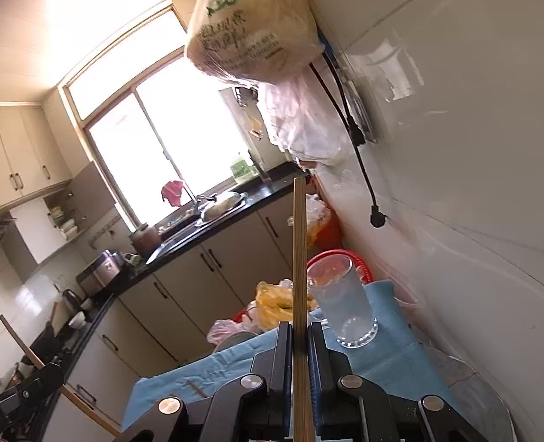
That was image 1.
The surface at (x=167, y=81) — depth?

68.7 in

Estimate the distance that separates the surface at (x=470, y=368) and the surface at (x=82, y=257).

104.5 in

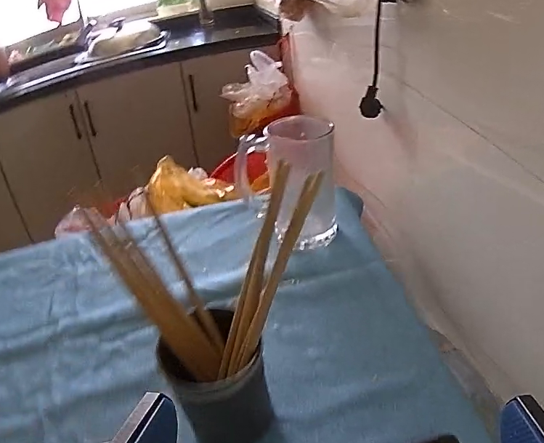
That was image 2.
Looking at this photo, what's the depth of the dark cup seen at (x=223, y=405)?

11.9 in

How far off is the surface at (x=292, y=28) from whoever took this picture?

48.5 in

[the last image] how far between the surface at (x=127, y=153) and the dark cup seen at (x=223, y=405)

54.3 in

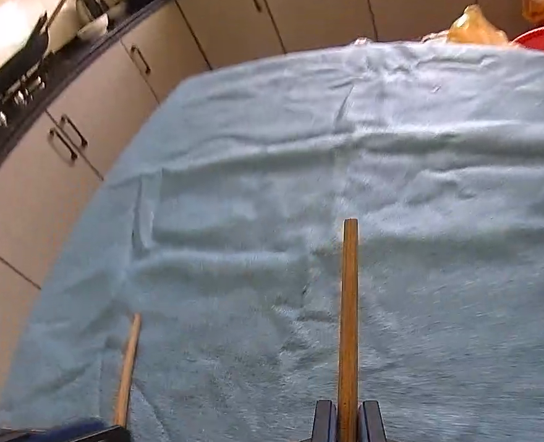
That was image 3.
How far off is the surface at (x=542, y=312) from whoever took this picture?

6.5 in

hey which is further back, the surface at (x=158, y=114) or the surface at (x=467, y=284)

The surface at (x=158, y=114)

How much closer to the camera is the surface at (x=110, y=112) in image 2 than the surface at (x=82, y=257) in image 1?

19.1 in

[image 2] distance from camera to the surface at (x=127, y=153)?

60.5 in

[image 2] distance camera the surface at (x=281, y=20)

54.3 in

